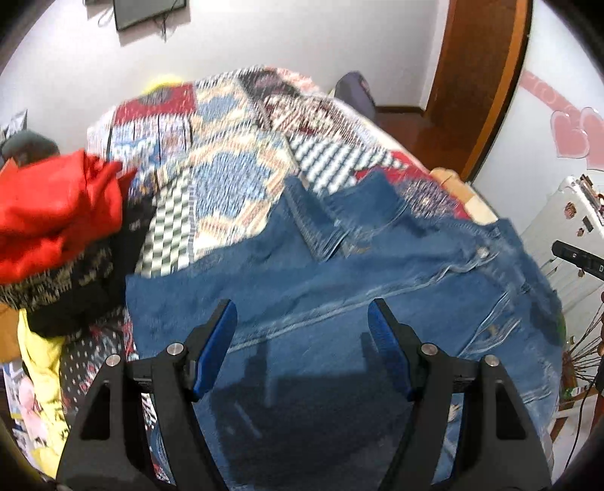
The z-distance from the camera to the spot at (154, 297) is 18.8 centimetres.
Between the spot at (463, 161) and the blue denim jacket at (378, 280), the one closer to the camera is the blue denim jacket at (378, 280).
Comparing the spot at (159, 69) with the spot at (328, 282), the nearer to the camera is the spot at (328, 282).
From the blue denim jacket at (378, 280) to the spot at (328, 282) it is 5.3 centimetres.
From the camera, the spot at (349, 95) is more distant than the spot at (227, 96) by 70.5 centimetres.
